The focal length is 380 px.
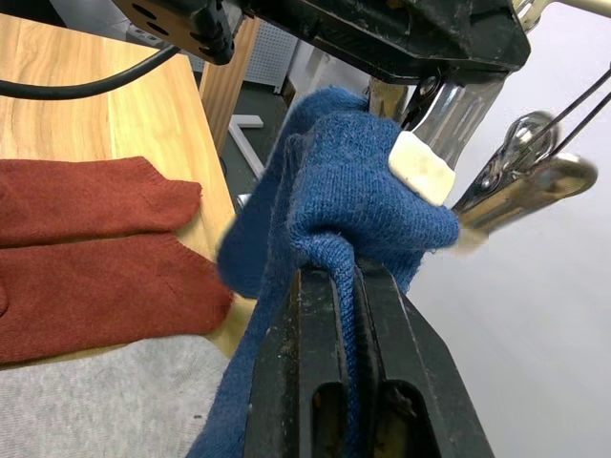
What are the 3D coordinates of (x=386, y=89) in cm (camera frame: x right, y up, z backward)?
(2.2, 3.9, -10.6)

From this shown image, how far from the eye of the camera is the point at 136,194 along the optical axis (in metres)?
0.310

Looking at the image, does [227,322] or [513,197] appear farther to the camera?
[227,322]

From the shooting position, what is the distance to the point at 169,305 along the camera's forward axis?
261mm

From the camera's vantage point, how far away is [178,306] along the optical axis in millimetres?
263

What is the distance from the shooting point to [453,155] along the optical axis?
0.362 feet

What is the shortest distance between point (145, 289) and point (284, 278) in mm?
192

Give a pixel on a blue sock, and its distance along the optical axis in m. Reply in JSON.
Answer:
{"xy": [344, 205], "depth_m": 0.086}

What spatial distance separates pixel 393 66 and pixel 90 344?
0.233 m

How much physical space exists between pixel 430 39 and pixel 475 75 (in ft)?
0.062

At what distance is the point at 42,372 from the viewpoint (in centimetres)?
20.6

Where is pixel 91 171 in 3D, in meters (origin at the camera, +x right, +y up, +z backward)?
(-0.181, 0.047, -0.311)

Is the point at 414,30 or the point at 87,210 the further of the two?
the point at 87,210

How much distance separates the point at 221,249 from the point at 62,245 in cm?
12.6

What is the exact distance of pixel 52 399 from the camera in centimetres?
20.4

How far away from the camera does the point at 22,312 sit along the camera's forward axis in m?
0.221

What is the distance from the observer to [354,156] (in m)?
0.094
